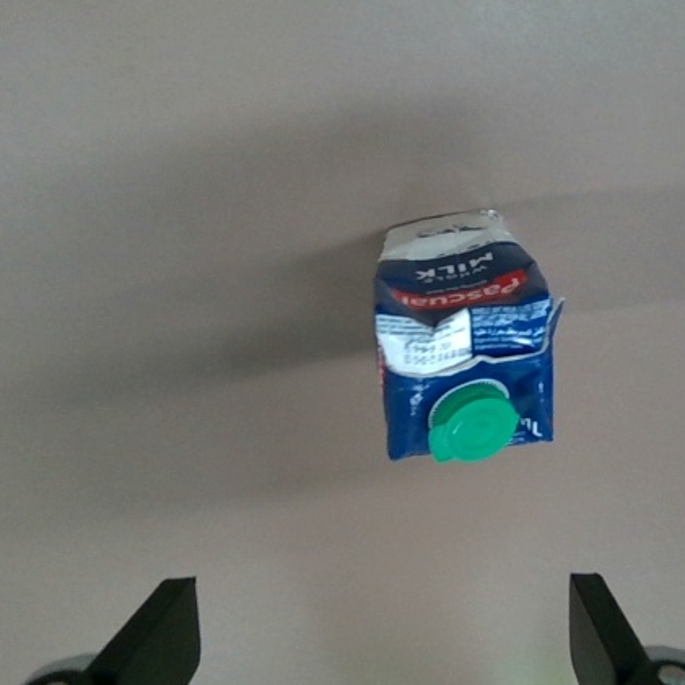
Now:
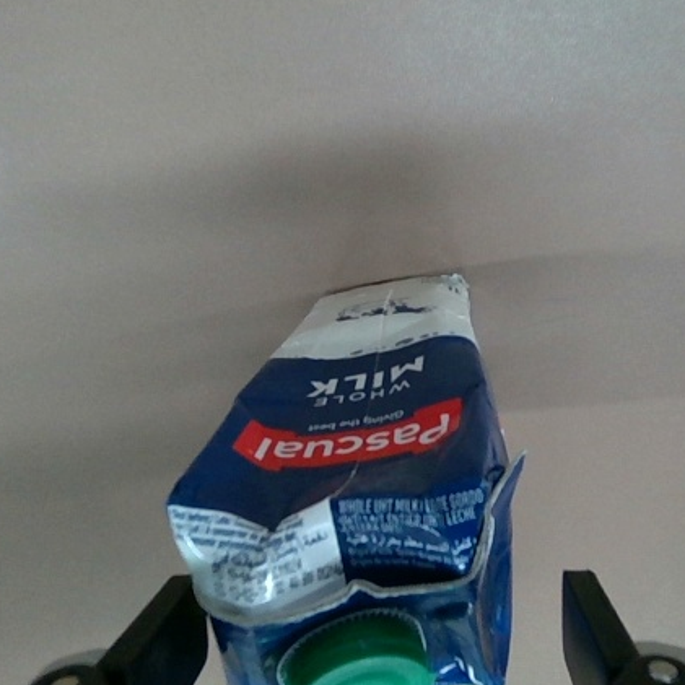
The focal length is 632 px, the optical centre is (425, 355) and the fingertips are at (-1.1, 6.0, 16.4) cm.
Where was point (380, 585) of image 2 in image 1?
[493, 357]
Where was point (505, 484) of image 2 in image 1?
[553, 314]
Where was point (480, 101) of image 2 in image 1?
[510, 77]
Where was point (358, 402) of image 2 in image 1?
[454, 279]
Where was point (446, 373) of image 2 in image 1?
[510, 258]
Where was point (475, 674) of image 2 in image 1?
[538, 428]
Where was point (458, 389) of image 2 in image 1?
[519, 265]
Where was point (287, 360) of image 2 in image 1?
[394, 261]
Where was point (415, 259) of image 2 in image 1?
[460, 199]
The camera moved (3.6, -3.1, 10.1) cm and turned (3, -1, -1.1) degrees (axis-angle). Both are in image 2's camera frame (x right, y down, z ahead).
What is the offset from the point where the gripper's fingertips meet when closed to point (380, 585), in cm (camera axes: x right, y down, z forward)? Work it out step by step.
In image 1: (493, 357)
Lens distortion: small
With the camera's turn undone = (493, 357) rotated by (-3, 1, 1.1) degrees = (504, 392)
Shift in y = 392 − 585 = -193 px
Pixels from centre = 392 − 355 = 37 px
Depth = (focal length × move down − pixels from centre × move ahead) ÷ shift = (632 × (-3.1) − 37 × 10.1) ÷ (-193) = (-1959.2 − 373.7) ÷ (-193) = -2332.9 ÷ (-193) = 12.1 cm
Right of the camera = (x − centre x) × depth ÷ focal length = (380 − 425) × 12.1 ÷ 632 = -0.9 cm
Down from the camera = (y − centre y) × depth ÷ focal length = (585 − 355) × 12.1 ÷ 632 = 4.4 cm
From the fingertips = (right, down, depth) − fingertips = (-0.9, 4.4, 12.1) − (-1.1, 6.0, 16.4) = (0.2, -1.6, -4.3) cm
If I closed now, would that point be between the fingertips? no
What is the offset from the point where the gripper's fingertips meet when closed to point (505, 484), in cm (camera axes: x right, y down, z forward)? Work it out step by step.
In image 1: (553, 314)
Lens distortion: small
With the camera's turn undone = (553, 314) rotated by (-3, 1, 1.1) degrees = (565, 350)
Shift in y = 350 − 484 = -134 px
Pixels from centre = 350 − 355 = -5 px
Depth = (focal length × move down − pixels from centre × move ahead) ÷ shift = (632 × (-3.1) − (-5) × 10.1) ÷ (-134) = (-1959.2 − (-50.5)) ÷ (-134) = -1908.7 ÷ (-134) = 14.2 cm
Right of the camera = (x − centre x) × depth ÷ focal length = (505 − 425) × 14.2 ÷ 632 = 1.8 cm
Down from the camera = (y − centre y) × depth ÷ focal length = (484 − 355) × 14.2 ÷ 632 = 2.9 cm
From the fingertips = (right, down, depth) − fingertips = (1.8, 2.9, 14.2) − (-1.1, 6.0, 16.4) = (2.9, -3.1, -2.2) cm
If I closed now, would that point be between the fingertips? no
